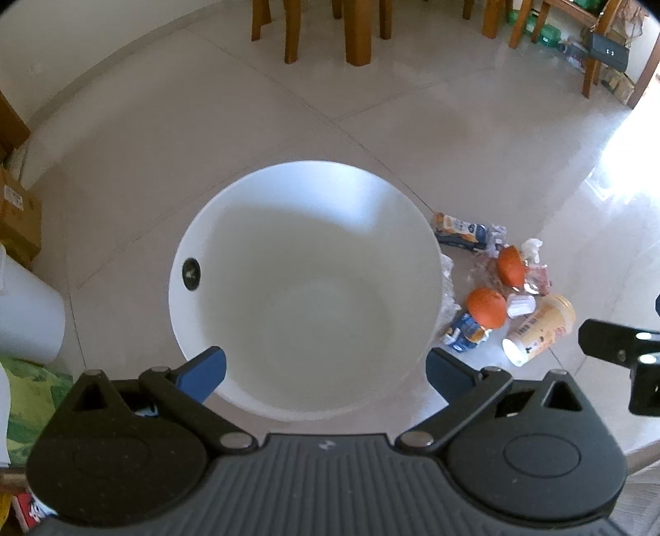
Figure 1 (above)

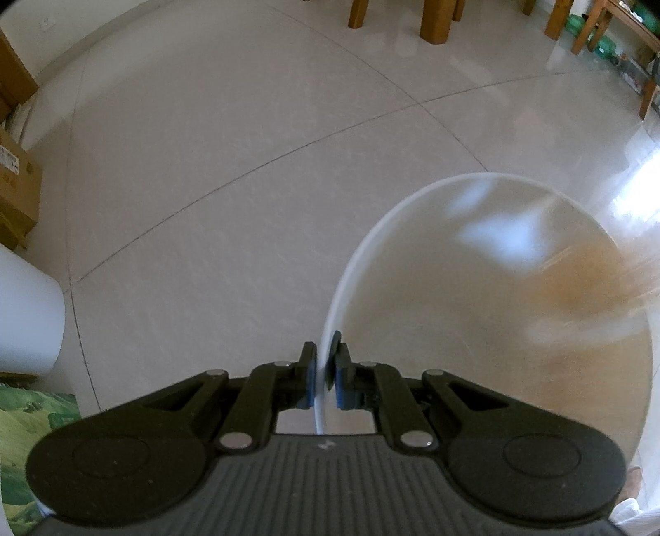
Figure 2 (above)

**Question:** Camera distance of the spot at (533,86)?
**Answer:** approximately 24 inches

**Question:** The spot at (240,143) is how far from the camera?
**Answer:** approximately 20 inches

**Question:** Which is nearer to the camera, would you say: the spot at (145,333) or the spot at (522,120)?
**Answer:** the spot at (145,333)

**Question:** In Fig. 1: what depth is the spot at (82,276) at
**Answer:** approximately 22 inches

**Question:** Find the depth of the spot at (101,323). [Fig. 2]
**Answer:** approximately 16 inches

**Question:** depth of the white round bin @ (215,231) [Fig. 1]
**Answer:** approximately 12 inches

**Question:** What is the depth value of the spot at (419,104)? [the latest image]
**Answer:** approximately 21 inches

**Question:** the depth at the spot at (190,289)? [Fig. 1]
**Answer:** approximately 11 inches

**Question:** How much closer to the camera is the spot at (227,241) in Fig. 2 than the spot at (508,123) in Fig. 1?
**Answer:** 10 inches

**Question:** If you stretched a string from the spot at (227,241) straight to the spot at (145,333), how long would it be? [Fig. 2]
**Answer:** approximately 7 inches

